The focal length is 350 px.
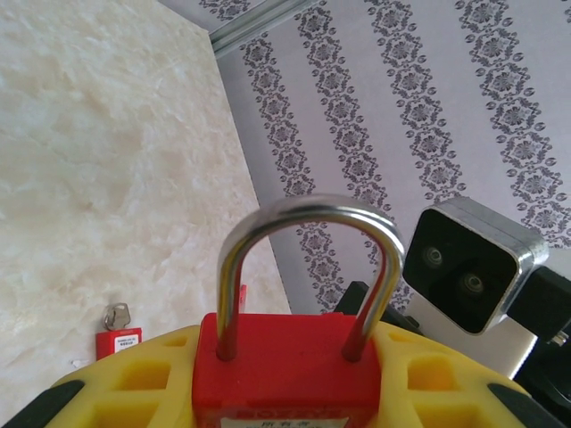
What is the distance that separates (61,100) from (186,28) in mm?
364

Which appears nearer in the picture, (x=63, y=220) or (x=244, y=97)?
(x=63, y=220)

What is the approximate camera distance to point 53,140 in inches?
13.87

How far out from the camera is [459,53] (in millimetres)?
600

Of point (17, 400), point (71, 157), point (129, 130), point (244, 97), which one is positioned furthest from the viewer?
point (244, 97)

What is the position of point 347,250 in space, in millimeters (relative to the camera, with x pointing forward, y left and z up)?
(717, -139, -68)

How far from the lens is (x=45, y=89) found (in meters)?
0.358

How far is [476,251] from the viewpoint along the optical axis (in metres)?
0.130

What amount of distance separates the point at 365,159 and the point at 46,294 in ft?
1.842

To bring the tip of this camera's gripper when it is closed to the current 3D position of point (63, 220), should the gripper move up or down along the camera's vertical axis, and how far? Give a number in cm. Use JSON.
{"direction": "up", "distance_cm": 3.1}

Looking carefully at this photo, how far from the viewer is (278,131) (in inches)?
29.42

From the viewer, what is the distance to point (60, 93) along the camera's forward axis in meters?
0.374

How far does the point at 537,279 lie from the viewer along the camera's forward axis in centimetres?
12.1

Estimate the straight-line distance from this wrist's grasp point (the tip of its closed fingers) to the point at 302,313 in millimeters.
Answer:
698

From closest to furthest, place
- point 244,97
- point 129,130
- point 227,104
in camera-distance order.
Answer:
point 129,130
point 227,104
point 244,97

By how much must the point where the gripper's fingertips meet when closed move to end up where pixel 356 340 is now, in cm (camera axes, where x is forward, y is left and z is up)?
(-2.1, -1.5, 0.9)

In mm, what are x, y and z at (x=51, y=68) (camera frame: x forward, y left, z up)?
(372, 245, 159)

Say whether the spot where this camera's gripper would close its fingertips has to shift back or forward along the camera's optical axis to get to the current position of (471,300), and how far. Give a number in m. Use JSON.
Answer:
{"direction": "forward", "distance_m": 0.043}

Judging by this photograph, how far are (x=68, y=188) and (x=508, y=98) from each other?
0.660 metres

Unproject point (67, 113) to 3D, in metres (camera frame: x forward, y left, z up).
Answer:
(0.375, 0.229, 0.111)

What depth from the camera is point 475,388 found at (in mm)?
60

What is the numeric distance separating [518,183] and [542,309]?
1.859ft

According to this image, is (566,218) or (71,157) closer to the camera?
(71,157)

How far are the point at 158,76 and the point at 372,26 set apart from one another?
1.321ft

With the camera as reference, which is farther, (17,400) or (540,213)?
(540,213)

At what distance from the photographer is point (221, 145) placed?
2.130 feet

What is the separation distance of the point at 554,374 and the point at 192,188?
1.530ft
